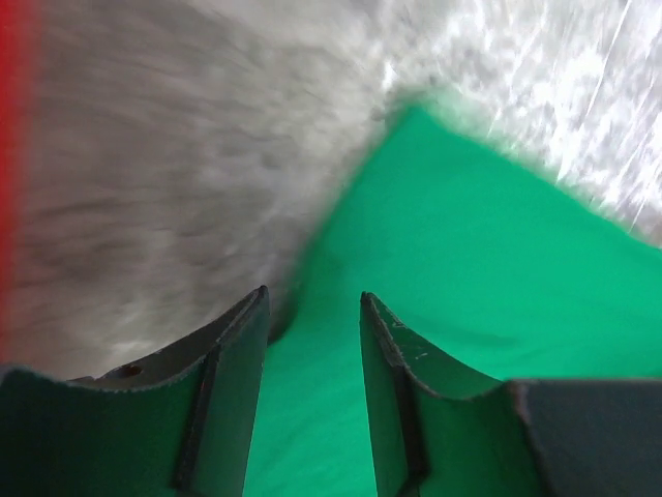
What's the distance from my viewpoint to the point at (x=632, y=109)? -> 227 mm.
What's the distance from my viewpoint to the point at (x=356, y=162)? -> 157 mm.
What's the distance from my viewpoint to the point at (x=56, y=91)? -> 105 mm.
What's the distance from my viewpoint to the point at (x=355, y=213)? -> 167 mm.
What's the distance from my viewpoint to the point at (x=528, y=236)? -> 221 mm.
